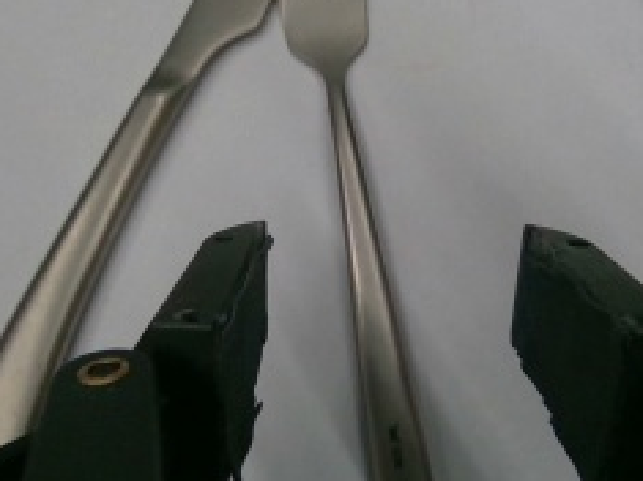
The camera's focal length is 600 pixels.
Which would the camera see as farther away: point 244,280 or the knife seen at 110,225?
knife seen at 110,225
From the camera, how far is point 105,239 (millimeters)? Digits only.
141
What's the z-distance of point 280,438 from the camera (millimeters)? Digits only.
125
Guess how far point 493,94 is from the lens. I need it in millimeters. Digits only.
153
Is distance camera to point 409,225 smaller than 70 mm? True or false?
false
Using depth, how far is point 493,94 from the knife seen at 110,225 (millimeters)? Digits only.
102
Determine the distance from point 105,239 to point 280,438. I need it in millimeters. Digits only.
61
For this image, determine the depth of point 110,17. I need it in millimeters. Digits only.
169
